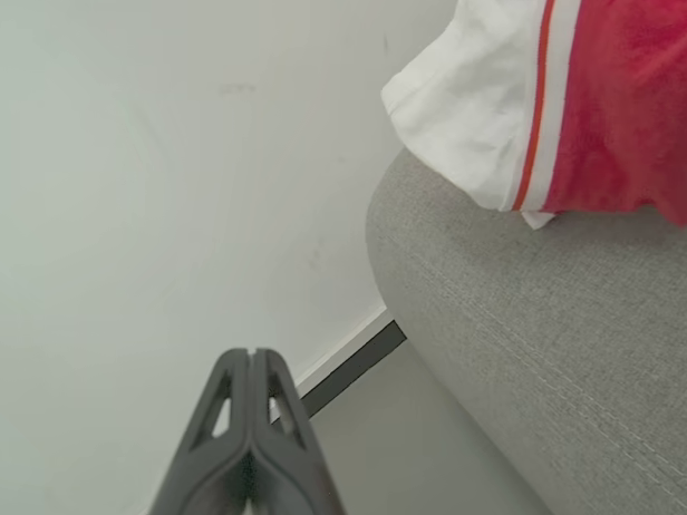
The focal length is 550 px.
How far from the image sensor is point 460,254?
1.128ft

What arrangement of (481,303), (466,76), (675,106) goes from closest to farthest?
(675,106) → (466,76) → (481,303)

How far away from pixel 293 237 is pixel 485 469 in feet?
1.198

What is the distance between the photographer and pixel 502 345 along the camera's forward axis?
0.295 metres

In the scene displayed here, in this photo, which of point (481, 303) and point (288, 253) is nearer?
point (481, 303)

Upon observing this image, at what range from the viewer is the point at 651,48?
18.4 cm

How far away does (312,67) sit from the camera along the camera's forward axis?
2.168 feet

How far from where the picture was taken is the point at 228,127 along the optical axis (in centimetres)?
65.5

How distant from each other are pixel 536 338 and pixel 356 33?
0.493 m

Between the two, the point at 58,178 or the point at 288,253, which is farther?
the point at 288,253

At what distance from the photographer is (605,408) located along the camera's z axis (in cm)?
23.2

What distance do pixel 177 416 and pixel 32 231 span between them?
33.5 centimetres

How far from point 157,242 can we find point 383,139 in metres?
0.310

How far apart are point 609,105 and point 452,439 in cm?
54.0

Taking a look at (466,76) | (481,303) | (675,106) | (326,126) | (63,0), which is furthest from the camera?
(326,126)

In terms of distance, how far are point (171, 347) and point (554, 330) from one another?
1.905 feet

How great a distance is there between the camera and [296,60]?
2.140ft

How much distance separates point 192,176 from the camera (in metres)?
0.661

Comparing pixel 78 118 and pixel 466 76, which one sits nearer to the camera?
pixel 466 76

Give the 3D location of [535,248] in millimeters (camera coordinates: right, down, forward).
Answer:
(95, -4, 295)

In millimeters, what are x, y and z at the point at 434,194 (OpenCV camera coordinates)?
(59, -42, 394)

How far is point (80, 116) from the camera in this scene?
601 millimetres

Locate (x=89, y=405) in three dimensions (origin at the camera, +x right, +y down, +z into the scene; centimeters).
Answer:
(-36.5, 21.0, 72.2)
